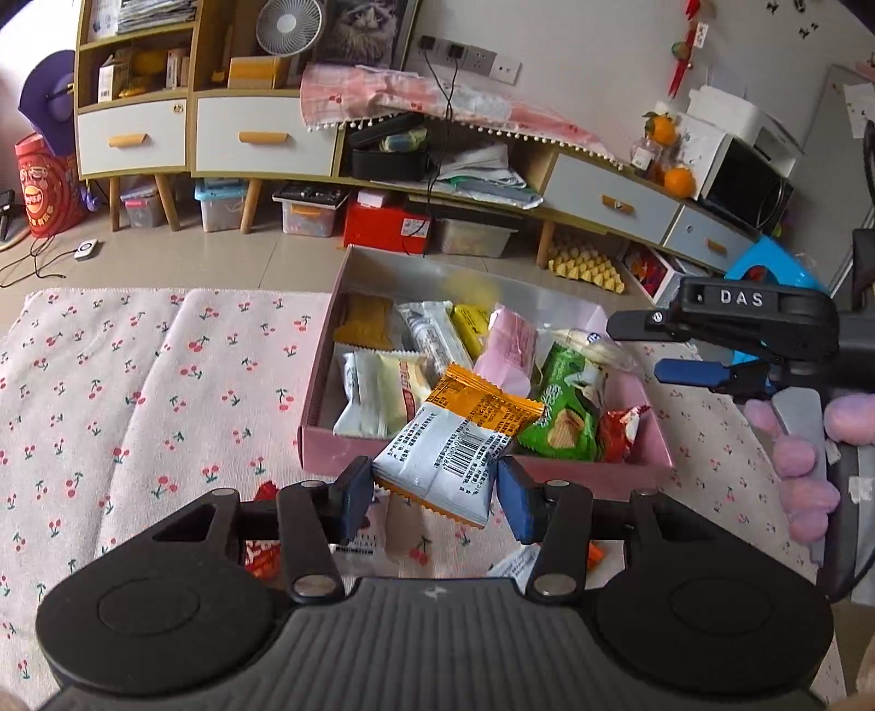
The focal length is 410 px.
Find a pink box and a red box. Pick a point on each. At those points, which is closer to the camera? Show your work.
Pink box: at (328, 454), depth ≈ 20.7 cm
Red box: at (383, 225), depth ≈ 98.3 cm
Depths: 20.7 < 98.3
Answer: pink box
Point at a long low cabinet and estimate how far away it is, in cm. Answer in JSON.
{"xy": [263, 137], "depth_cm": 75.8}
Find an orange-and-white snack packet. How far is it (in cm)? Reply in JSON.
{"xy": [460, 443], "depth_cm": 14.6}
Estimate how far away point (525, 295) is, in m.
0.359
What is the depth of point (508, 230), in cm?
106.3
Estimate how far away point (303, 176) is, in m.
0.860
